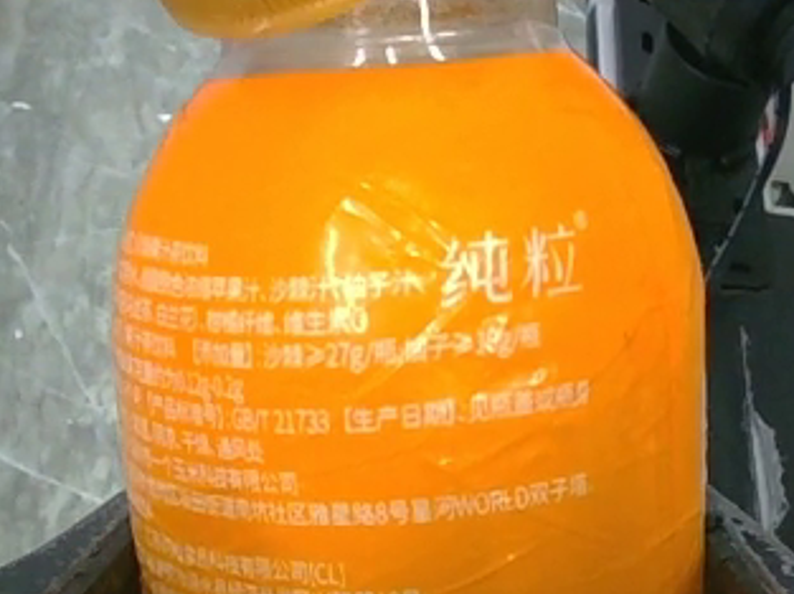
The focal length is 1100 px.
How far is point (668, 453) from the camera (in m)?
0.106
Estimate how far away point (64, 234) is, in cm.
48.8
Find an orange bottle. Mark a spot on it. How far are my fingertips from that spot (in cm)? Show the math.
Where the fingertips would meet: at (449, 499), depth ≈ 14.9 cm
Orange bottle: at (412, 305), depth ≈ 9.2 cm
Ahead = object depth - fingertip depth = 9.2 - 14.9 = -5.7 cm
Right of the fingertips ≈ -0.1 cm
Down from the fingertips ≈ -2.3 cm
Straight-line distance = sqrt(ahead^2 + right^2 + down^2) = sqrt((-5.7)^2 + (-0.1)^2 + (-2.3)^2) = 6.1 cm
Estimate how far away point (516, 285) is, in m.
0.093
